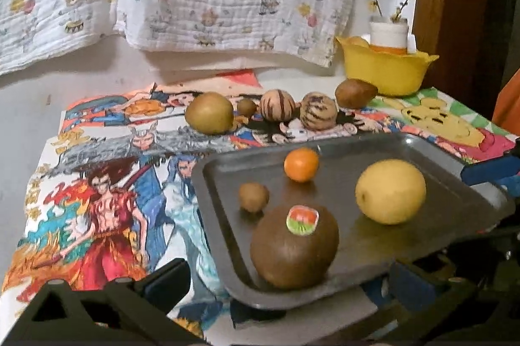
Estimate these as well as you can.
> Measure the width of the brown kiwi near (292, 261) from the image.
about 0.05 m
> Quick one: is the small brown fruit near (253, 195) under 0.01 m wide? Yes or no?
no
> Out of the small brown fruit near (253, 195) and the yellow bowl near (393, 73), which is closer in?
the small brown fruit
